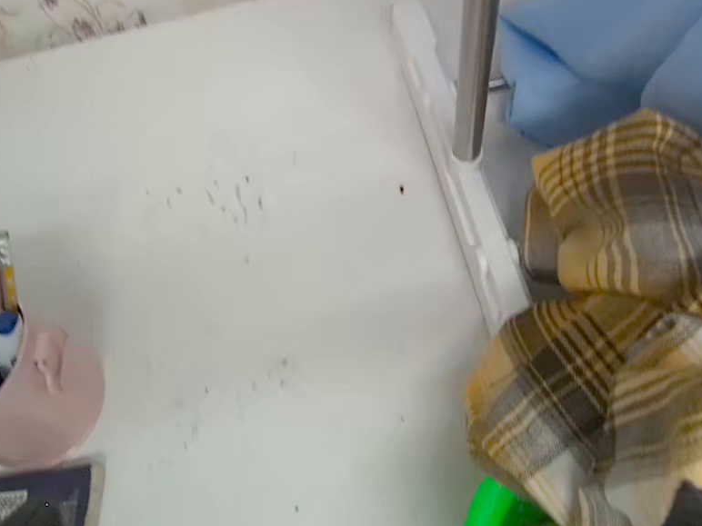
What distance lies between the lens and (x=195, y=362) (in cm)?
49.4

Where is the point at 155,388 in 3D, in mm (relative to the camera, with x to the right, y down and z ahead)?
(-149, 86, 489)

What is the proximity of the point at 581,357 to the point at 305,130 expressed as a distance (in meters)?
0.331

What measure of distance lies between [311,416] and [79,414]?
16.2 centimetres

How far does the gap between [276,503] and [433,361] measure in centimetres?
14.4

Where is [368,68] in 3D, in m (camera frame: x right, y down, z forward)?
(0.018, -0.186, 0.600)

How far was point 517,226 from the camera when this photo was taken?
51.0 cm

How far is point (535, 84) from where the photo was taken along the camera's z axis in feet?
1.650

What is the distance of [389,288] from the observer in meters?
0.501

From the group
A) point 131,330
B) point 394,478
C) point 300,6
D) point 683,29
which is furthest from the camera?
point 300,6

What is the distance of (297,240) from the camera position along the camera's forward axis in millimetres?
529

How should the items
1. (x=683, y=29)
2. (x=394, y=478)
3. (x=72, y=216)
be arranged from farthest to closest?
(x=72, y=216) → (x=394, y=478) → (x=683, y=29)

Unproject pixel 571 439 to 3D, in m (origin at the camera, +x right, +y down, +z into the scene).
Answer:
(0.116, 0.084, 0.332)

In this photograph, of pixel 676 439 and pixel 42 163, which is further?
pixel 42 163

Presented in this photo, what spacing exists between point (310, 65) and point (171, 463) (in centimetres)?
36.3

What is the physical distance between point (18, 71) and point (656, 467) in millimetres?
671

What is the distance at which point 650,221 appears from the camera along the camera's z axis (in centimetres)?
32.7

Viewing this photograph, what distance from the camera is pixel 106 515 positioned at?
1.497ft

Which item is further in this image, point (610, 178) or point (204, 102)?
point (204, 102)

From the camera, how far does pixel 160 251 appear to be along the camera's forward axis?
539 millimetres

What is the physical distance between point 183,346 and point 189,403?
0.043 meters

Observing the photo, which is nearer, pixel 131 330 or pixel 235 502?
pixel 235 502

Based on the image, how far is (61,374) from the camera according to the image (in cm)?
42.6
